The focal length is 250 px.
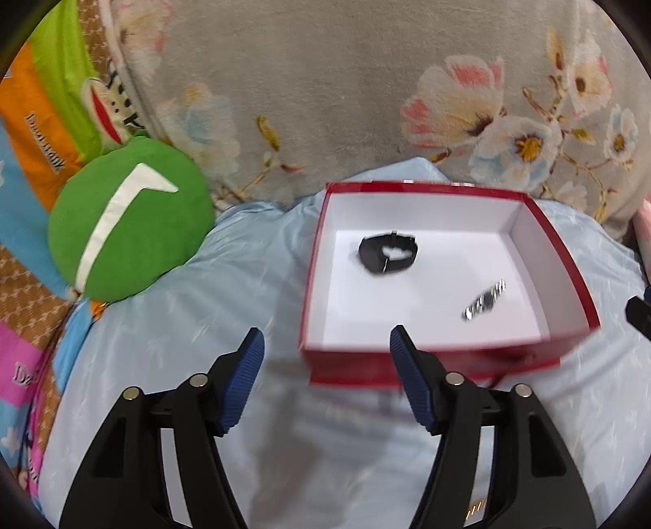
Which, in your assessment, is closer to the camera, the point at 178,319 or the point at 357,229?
the point at 178,319

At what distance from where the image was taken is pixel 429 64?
248 millimetres

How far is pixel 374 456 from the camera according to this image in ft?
0.575

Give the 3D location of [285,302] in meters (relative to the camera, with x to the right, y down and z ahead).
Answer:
(-0.051, 0.049, 0.321)

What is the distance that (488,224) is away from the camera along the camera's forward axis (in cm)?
35.0

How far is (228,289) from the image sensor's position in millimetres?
344

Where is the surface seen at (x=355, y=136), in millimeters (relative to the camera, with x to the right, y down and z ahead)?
(49, -210, 371)

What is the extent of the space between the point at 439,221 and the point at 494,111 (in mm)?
222

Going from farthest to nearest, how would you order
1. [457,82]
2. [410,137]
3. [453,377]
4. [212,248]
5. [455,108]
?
[212,248] > [410,137] > [455,108] > [457,82] > [453,377]

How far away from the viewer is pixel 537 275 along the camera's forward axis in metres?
0.273

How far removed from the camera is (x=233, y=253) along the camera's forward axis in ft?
1.272

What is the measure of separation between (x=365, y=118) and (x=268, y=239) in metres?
0.247

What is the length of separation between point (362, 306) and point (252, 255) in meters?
0.184

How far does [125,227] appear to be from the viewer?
326 millimetres

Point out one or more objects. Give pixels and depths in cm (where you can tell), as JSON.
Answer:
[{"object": "green round cushion", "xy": [129, 219], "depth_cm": 33.0}, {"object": "grey floral blanket", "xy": [325, 94], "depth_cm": 31.2}, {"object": "black band watch", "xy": [388, 252]}, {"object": "red box", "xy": [566, 261]}, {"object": "silver metal watch", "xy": [483, 304], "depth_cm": 27.2}]

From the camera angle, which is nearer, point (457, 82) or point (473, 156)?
point (457, 82)

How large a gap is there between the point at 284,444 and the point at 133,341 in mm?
273

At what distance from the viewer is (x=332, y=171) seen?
42.7cm
